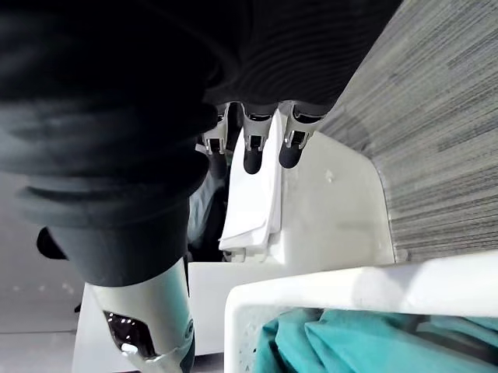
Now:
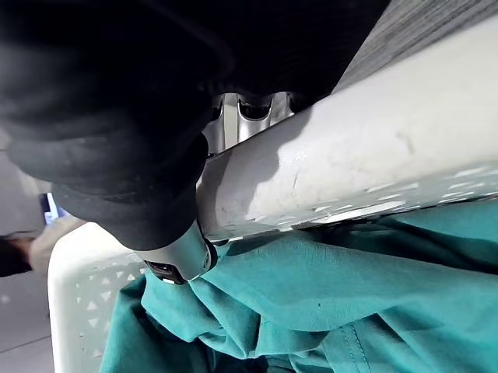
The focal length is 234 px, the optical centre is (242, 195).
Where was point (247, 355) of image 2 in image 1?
out of view
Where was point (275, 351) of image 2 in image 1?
out of view
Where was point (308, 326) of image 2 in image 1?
out of view
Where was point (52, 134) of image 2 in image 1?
on the gripper
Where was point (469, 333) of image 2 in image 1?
out of view
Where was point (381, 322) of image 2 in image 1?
out of view
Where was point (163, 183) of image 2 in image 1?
on the gripper
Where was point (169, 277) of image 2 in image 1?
on the gripper
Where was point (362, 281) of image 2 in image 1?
out of view
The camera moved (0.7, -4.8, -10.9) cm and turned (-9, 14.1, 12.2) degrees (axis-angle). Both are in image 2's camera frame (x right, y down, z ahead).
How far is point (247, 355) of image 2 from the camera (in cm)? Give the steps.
Same point in image 1: out of view, so can't triangulate
Estimated depth ≈ 11.9 cm
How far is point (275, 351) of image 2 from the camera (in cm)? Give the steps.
Same point in image 1: out of view, so can't triangulate
Estimated depth ≈ 11.2 cm
